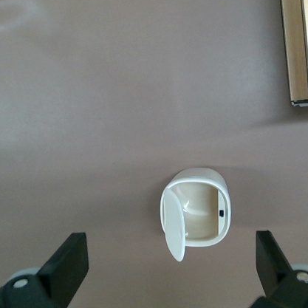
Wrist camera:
Along the gripper's pointing direction, how far is the fingertip plane from the lid near column 173, row 226? -> 36.4 cm
Sideways adjustment for the lid near column 173, row 226? -> left by 2.8 cm
